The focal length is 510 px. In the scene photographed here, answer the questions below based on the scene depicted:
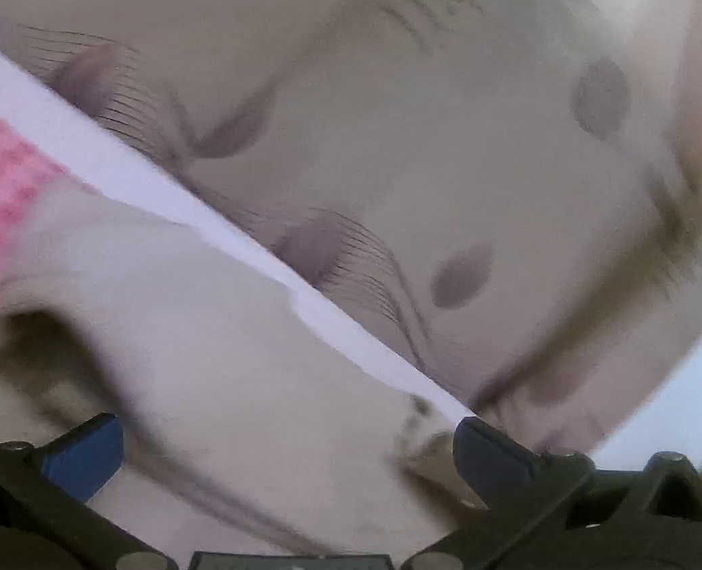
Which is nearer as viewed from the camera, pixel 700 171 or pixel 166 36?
pixel 166 36

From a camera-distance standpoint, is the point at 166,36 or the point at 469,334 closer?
the point at 166,36

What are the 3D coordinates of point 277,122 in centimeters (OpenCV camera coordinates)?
(-5.9, -13.5, 40.4)

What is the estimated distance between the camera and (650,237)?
498mm

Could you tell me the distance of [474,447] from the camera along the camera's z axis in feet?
0.402

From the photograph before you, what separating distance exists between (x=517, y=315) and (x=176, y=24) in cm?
44.1

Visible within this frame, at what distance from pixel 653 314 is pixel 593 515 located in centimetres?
50.0

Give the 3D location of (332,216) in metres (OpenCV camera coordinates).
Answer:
(-0.016, -0.062, 0.458)

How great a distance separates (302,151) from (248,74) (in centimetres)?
8.1

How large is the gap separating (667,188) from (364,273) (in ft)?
1.145

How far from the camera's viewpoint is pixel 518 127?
434 millimetres

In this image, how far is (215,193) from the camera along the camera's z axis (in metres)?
0.425

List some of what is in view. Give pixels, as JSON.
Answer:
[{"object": "small cream-white garment", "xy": [190, 322]}]

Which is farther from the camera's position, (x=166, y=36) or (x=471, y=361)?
(x=471, y=361)

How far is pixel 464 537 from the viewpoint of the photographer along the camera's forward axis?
0.221 ft

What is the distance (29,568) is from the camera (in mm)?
48

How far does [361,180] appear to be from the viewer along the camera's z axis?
17.45 inches

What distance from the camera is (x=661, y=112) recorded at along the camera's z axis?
0.431 m
